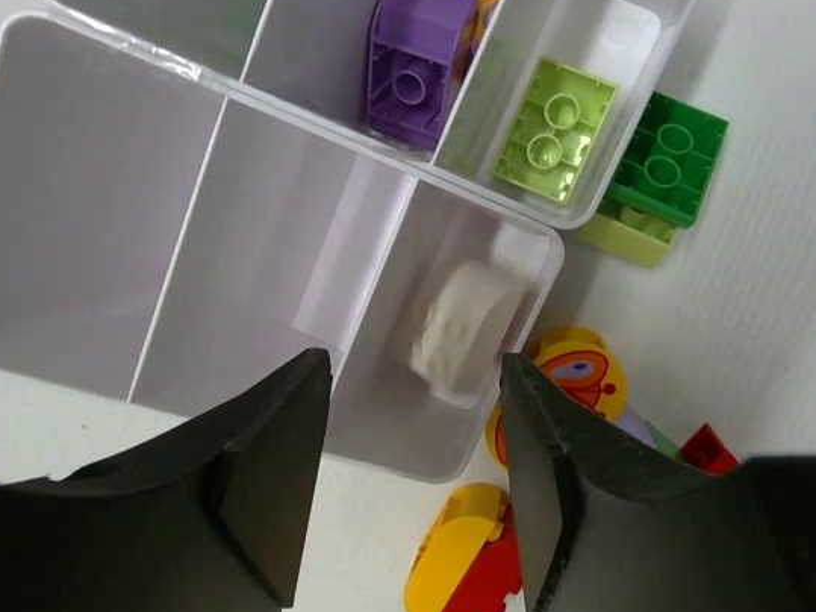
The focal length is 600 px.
Could you estimate how far the light green lego near 563,108 is from the camera?
A. 159 mm
B. 226 mm
=> B.
which way to nudge the arm for the light green lego near 563,108, left or right
A. left
B. right
=> B.
How big is the gap between the gripper tips and the purple lego near 423,21?
A. 124 mm
B. 251 mm
C. 505 mm
D. 62 mm
=> A.
